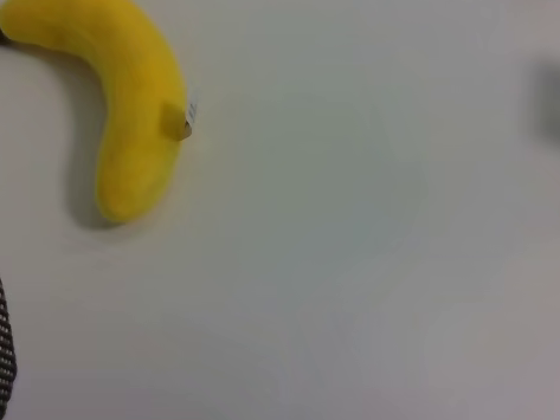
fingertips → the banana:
24 centimetres.
